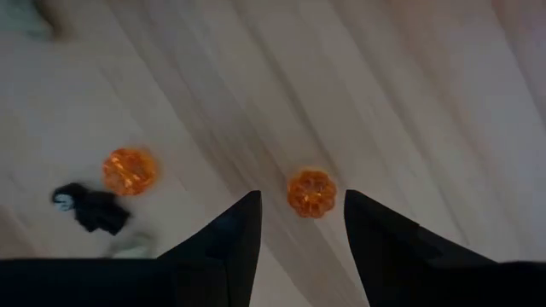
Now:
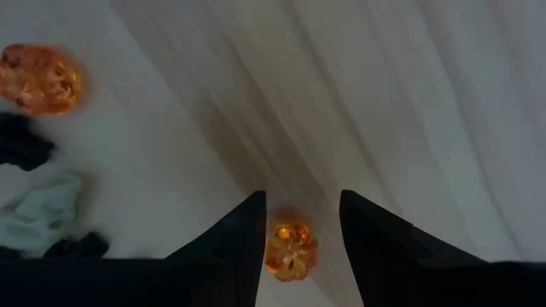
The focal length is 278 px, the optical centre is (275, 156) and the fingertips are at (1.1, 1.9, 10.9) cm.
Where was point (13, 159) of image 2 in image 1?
[102, 225]
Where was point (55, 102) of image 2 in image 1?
[137, 187]
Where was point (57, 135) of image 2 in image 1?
[133, 205]
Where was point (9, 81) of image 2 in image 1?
[111, 175]
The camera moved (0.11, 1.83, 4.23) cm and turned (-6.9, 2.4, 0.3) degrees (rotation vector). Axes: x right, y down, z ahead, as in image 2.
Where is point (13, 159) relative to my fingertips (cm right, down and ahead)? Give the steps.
In image 1: (102, 225)
Lens distortion: small
With the camera's turn undone = (102, 225) rotated by (6.9, -2.4, -0.3) degrees = (90, 193)
Parallax in x = 90 - 13 = 77 px
Pixels from centre = 90 - 275 = -185 px
Depth = (focal length · move right - pixels from centre · move ahead) / parallax = (278 · 0.11 - (-185) · 4.23) / 77 = (30.58 - (-782.55)) / 77 = 813.13 / 77 = 10.6 cm
Right of the camera ≈ -10.2 cm
Down from the camera ≈ 0.1 cm
From the fingertips = (right, down, depth) - fingertips = (-10.2, 0.1, 10.6) - (1.1, 1.9, 10.9) = (-11.3, -1.8, -0.3) cm
Between the fingers? no
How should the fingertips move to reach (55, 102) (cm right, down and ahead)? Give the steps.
In image 1: (137, 187)
Lens distortion: small
With the camera's turn undone = (137, 187) rotated by (6.9, -2.4, -0.3) degrees = (123, 154)
Parallax in x = 123 - 55 = 68 px
Pixels from centre = 123 - 275 = -152 px
Depth = (focal length · move right - pixels from centre · move ahead) / parallax = (278 · 0.11 - (-152) · 4.23) / 68 = (30.58 - (-642.96)) / 68 = 673.54 / 68 = 9.9 cm
Right of the camera ≈ -8.0 cm
Down from the camera ≈ -1.9 cm
From the fingertips = (right, down, depth) - fingertips = (-8.0, -1.9, 9.9) - (1.1, 1.9, 10.9) = (-9.1, -3.8, -1.0) cm
Between the fingers? no
